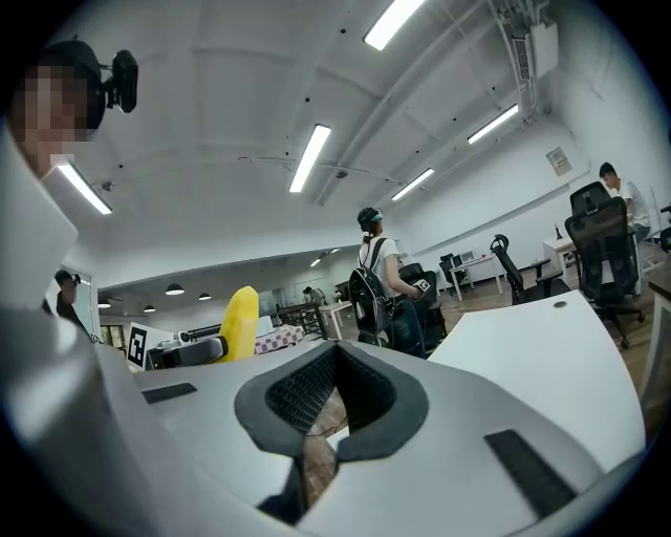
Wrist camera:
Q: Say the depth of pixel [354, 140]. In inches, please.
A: ~94.2 in
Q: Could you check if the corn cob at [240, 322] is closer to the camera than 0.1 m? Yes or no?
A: no
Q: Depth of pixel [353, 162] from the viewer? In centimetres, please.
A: ~286.4 cm
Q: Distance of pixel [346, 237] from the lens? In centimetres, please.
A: ~445.9 cm
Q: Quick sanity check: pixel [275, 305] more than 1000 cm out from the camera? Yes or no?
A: no
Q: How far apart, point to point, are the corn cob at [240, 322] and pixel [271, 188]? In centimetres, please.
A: ~381.1 cm
